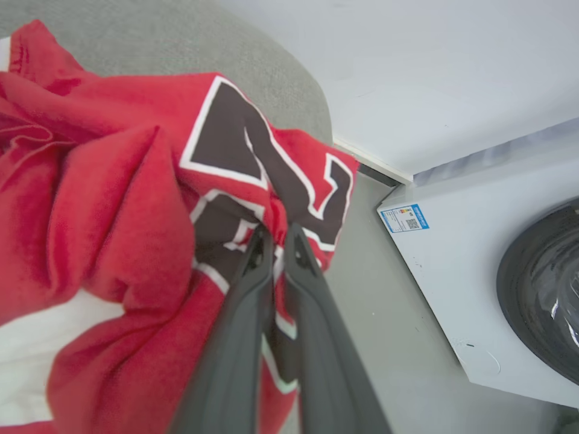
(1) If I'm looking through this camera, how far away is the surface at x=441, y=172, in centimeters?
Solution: 78.0 centimeters
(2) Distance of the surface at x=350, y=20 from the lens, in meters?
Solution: 0.421 meters
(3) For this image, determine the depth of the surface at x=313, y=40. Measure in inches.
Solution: 17.8 inches
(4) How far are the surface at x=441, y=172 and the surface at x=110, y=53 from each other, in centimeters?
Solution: 78.9 centimeters
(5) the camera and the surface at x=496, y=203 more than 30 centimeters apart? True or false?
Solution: True
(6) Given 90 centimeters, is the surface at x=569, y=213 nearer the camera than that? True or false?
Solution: True
